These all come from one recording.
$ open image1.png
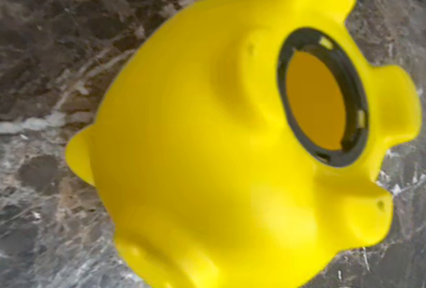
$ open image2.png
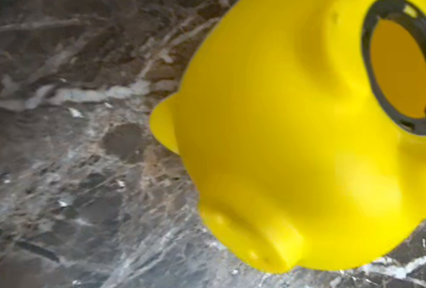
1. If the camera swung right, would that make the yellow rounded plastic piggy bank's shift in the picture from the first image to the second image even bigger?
no
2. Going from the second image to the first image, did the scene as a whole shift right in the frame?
no
